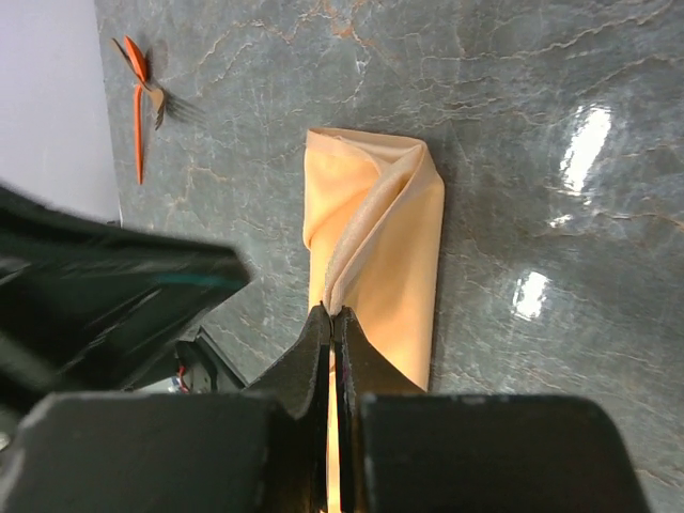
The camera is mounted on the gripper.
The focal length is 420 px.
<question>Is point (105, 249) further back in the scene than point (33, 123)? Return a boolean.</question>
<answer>False</answer>
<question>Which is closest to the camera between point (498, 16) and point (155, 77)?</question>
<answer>point (498, 16)</answer>
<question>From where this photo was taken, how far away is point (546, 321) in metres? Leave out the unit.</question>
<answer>0.159</answer>
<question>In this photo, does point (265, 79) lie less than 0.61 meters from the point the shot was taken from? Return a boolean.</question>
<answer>True</answer>
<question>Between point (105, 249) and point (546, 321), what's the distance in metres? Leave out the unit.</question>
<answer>0.172</answer>
